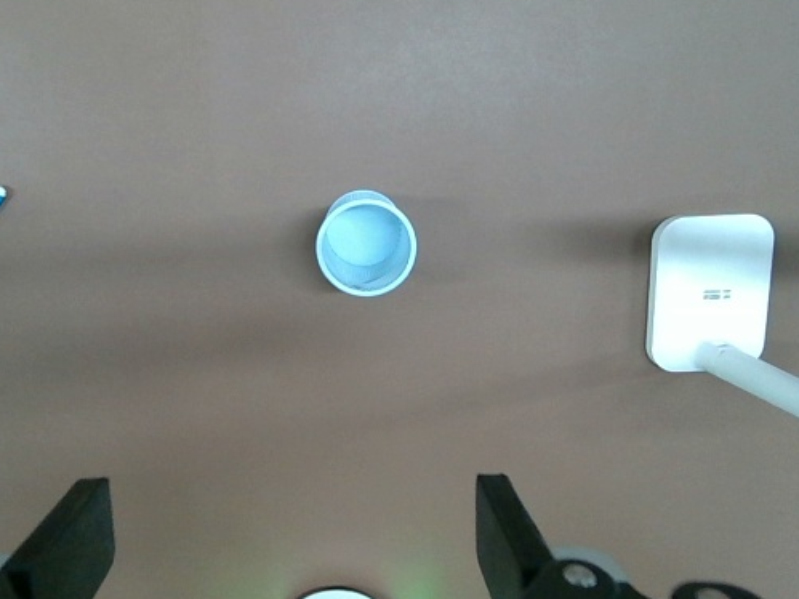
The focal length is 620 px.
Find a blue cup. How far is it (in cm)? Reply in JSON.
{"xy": [364, 242], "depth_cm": 65.2}
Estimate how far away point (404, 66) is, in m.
0.623
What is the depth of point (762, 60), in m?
0.617
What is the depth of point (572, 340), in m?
0.677
